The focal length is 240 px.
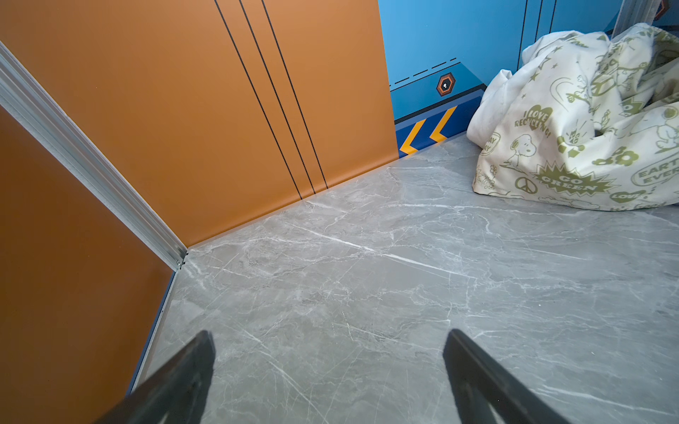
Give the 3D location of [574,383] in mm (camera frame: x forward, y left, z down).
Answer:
(222, -226, 153)

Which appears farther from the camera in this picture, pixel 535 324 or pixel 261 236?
pixel 261 236

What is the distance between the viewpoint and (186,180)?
53.2cm

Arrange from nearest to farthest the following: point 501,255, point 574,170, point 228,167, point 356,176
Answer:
point 574,170, point 501,255, point 228,167, point 356,176

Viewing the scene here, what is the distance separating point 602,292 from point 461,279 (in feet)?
0.458

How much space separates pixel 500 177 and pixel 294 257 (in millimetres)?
370

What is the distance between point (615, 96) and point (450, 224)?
26.2 centimetres

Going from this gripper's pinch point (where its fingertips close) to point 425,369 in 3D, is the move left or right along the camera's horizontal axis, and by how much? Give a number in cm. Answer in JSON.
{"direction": "right", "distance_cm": 10.3}

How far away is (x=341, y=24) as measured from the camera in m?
0.451

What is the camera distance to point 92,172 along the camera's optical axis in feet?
1.492

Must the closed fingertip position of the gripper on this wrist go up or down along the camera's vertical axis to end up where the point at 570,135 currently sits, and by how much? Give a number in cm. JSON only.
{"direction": "up", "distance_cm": 13.5}

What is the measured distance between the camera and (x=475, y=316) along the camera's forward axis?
28.6cm

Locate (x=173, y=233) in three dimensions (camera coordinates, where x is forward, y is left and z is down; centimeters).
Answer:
(58.9, 39.4, 5.8)

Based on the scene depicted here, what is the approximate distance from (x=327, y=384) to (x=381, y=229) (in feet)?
0.795

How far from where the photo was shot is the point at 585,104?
0.294 meters

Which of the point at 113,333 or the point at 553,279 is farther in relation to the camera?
the point at 113,333

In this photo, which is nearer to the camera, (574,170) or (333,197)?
(574,170)

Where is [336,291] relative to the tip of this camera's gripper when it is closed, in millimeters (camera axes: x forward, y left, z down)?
(274, -6, 70)

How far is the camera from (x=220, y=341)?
36.5 centimetres

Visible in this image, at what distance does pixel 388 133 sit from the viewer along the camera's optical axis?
58.6cm

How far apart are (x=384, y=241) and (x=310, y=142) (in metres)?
0.281

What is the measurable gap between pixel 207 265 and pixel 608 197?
2.193 ft

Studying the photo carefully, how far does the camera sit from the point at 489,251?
1.123ft

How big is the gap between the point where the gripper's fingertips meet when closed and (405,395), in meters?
0.221

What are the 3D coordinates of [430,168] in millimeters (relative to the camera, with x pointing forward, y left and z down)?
(528, -218, -84)

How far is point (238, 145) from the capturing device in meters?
0.519

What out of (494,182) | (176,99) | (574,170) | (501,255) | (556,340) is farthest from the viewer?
(176,99)
